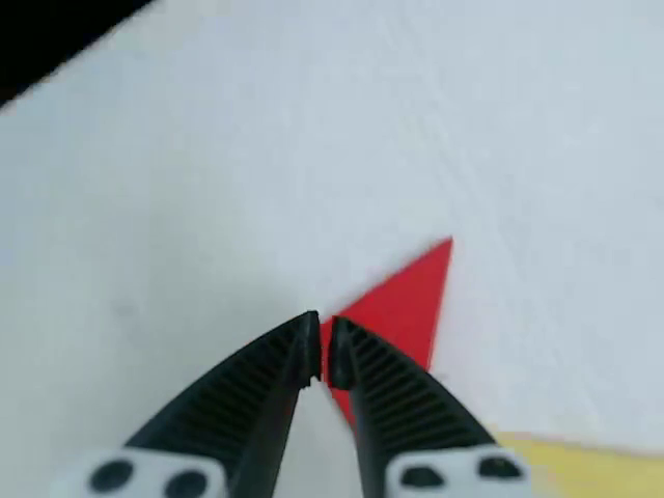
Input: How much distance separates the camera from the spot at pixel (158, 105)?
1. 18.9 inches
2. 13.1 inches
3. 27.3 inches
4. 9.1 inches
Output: 4
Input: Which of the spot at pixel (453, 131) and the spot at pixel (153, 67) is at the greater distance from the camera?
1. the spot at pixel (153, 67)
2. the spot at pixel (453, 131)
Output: 1
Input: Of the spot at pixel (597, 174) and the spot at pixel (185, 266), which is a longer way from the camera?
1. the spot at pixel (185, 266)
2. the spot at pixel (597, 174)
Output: 1
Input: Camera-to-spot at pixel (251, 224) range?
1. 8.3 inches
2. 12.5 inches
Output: 1
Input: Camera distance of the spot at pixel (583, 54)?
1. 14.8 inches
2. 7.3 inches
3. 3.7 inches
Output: 2
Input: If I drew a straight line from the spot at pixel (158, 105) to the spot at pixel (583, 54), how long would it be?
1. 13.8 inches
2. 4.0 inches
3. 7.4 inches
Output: 3
